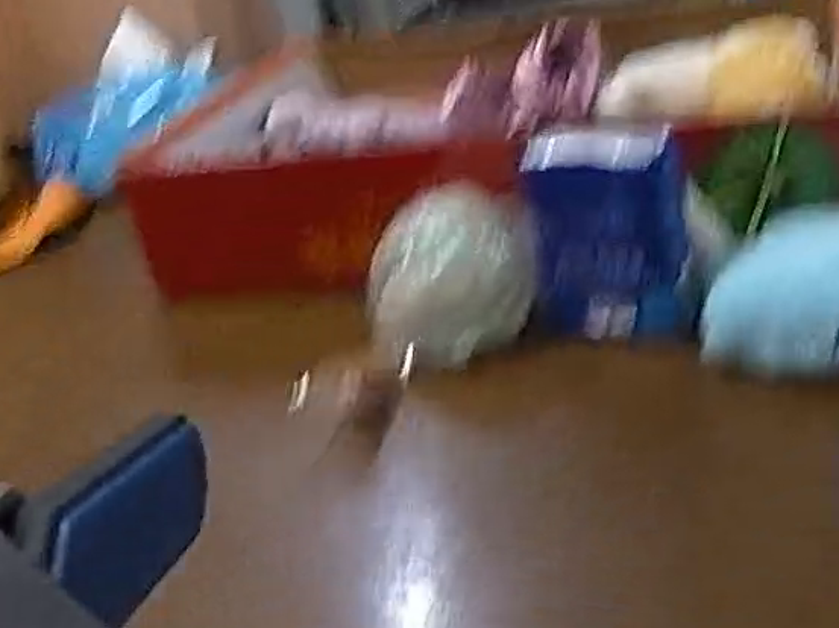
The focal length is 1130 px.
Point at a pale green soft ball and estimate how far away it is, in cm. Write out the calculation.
Position in the image: (457, 272)
Edges: (446, 184), (455, 369)
Size in the image = √((455 − 446)² + (369 − 184)²) = 185 px
Real size ≈ 7.2 cm
Depth = focal length × real size / size in the image = 1130 × 7.2 / 185 = 44.0 cm
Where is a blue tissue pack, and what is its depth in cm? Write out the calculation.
Position in the image: (606, 234)
Edges: (607, 131), (619, 339)
Size in the image = √((619 − 607)² + (339 − 131)²) = 208 px
Real size ≈ 7.7 cm
Depth = focal length × real size / size in the image = 1130 × 7.7 / 208 = 41.8 cm
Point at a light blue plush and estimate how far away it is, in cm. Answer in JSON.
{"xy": [833, 310], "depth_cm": 35.3}
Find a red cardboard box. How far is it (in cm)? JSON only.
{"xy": [287, 226], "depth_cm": 48.1}
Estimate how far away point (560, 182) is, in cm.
39.6
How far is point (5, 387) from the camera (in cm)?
44.7
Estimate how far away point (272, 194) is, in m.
0.47
